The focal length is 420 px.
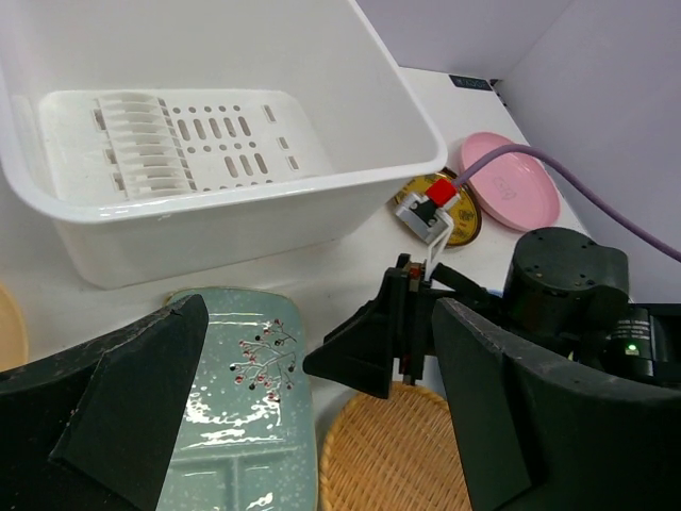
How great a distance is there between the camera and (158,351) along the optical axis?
0.11 m

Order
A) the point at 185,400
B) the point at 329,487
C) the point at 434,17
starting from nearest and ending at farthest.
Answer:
the point at 185,400 → the point at 329,487 → the point at 434,17

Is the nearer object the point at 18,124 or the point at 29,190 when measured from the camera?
the point at 29,190

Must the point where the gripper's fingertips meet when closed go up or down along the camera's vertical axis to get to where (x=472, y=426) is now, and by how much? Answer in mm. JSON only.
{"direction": "down", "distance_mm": 27}

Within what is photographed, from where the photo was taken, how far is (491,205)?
624 millimetres

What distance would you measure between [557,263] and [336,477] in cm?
25.1

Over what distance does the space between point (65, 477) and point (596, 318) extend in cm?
28.9

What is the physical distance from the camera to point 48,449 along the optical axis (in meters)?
0.07

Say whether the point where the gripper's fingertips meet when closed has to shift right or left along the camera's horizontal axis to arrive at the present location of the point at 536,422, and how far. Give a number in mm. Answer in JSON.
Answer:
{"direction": "right", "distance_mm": 41}

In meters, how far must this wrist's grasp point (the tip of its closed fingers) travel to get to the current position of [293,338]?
0.28

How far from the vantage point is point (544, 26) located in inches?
31.29

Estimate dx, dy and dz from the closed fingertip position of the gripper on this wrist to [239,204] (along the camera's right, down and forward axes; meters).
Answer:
(-0.055, -0.052, 0.124)

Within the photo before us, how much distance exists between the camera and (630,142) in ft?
2.34

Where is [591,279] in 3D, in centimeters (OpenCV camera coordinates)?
(15.8, 1.2, 25.2)

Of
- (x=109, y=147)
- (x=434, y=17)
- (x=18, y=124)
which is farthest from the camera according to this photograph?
(x=434, y=17)

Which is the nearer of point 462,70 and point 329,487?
point 329,487

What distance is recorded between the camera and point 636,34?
2.250 feet

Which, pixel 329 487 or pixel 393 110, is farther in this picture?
pixel 393 110

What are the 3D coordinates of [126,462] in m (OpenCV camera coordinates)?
(-0.048, 0.047, 0.096)

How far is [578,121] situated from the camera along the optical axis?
0.78m

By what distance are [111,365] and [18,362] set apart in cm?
29.2

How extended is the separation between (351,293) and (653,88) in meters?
0.63

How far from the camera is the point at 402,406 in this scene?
0.42 m

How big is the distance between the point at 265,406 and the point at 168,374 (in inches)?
11.04

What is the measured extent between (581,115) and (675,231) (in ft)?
0.86

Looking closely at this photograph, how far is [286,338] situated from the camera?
417mm

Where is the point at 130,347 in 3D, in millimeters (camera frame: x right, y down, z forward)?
(-48, 21, 98)
